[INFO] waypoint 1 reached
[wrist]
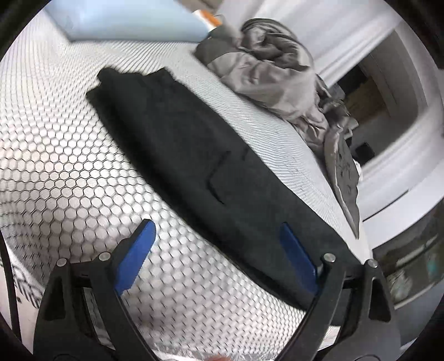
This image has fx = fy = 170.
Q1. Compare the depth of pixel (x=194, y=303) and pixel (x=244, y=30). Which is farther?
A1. Pixel (x=244, y=30) is farther.

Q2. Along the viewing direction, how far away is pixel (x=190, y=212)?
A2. 15.9 cm.

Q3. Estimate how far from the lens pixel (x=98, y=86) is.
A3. Around 16.0 cm.

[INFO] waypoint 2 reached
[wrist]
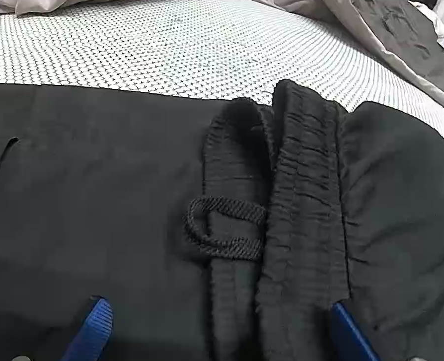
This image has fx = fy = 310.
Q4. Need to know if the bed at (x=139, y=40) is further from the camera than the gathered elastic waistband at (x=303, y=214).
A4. yes

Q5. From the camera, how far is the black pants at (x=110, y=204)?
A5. Depth: 14.4 cm.

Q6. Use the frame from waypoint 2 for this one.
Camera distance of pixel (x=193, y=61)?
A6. The camera is 32.9 cm from pixel (x=193, y=61).

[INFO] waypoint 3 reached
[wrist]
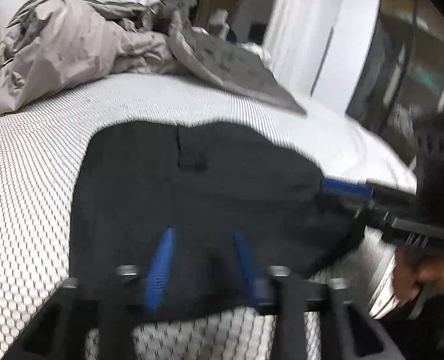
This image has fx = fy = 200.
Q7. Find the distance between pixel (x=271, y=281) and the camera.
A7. I'd say 8.2 cm.

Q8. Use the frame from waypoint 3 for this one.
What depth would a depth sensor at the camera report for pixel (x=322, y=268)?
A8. Roughly 17.6 cm from the viewpoint.

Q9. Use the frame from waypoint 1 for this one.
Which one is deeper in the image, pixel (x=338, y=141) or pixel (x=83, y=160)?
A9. Pixel (x=338, y=141) is the more distant one.

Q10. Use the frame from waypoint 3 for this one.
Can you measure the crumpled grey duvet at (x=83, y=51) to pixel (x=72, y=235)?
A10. About 50.7 cm apart.

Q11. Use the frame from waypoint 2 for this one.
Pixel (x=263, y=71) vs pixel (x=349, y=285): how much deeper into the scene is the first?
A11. Close to 22.6 cm.

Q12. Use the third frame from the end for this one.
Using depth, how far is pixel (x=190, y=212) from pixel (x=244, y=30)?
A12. About 78.7 cm.

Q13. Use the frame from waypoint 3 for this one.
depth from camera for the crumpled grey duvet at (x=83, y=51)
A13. Around 35.5 cm.

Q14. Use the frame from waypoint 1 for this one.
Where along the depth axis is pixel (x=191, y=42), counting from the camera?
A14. 53.8 cm or so.

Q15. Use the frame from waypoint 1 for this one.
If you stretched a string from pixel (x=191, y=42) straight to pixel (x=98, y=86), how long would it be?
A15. Best guess: 57.4 cm.

